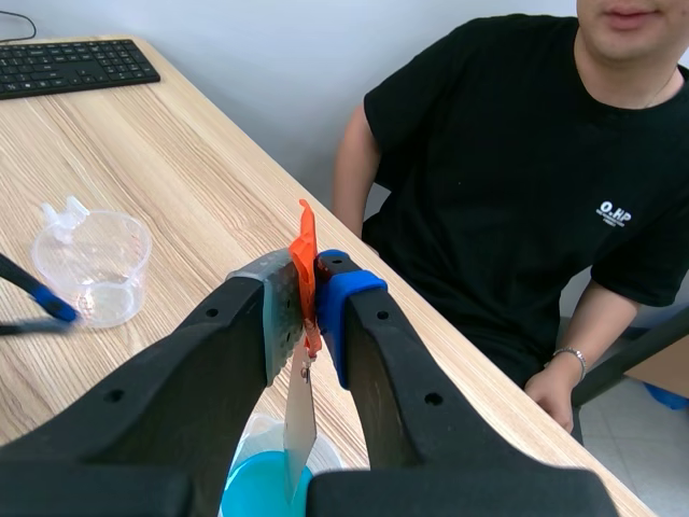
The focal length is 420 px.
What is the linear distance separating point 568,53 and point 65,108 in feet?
2.343

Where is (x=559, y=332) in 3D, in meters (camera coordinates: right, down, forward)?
(0.409, 0.149, 0.824)

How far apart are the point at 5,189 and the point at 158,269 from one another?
208mm

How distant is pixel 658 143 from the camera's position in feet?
1.861

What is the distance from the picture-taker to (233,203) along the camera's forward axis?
0.576 m

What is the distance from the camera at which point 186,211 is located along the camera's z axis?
54.4 cm

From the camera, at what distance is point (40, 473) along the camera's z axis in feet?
0.141

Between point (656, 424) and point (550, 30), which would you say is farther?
point (656, 424)

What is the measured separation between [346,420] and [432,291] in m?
0.344

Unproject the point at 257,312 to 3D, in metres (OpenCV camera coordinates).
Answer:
(-0.022, 0.013, 0.098)

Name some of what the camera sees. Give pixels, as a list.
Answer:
- orange tag (306, 252)

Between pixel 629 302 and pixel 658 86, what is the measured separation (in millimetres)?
369

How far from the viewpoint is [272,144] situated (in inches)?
38.43

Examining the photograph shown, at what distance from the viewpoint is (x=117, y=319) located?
406 mm

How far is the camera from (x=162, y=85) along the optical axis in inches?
27.70

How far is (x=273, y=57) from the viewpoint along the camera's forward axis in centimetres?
82.8

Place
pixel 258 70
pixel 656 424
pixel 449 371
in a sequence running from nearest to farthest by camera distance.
pixel 449 371 < pixel 258 70 < pixel 656 424

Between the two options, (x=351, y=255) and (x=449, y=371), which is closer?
(x=449, y=371)
